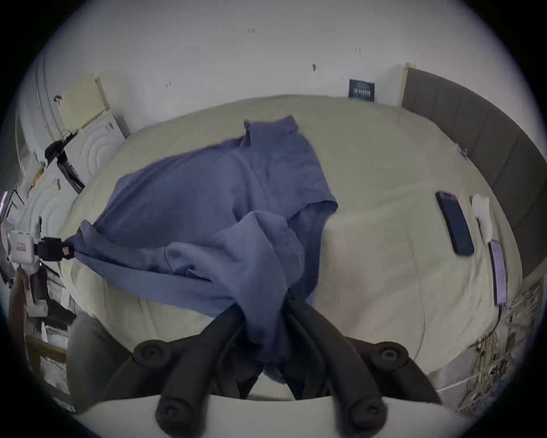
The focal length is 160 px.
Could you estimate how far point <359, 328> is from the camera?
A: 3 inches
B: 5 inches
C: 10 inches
B
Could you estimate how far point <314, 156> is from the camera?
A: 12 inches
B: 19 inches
A
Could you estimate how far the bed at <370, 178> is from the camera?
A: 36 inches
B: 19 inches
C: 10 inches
C
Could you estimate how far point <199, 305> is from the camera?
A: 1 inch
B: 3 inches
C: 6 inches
C
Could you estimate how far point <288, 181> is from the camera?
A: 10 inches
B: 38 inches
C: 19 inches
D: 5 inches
A
